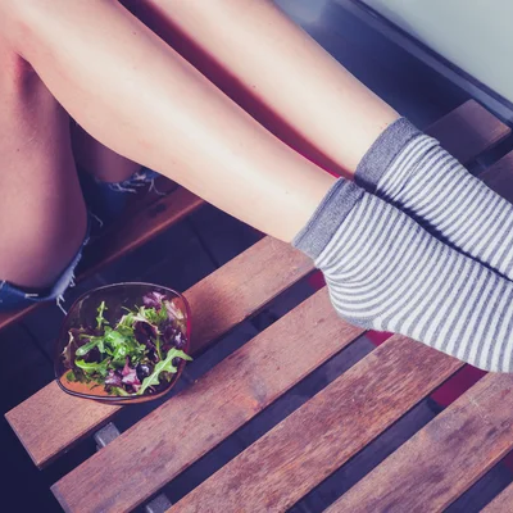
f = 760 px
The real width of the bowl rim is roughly 12.9 centimetres.
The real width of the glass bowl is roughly 13.7 centimetres.
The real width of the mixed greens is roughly 10.7 centimetres.
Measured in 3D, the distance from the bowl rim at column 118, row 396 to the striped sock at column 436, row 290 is 28.5 centimetres.
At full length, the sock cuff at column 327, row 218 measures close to 7.0 centimetres.
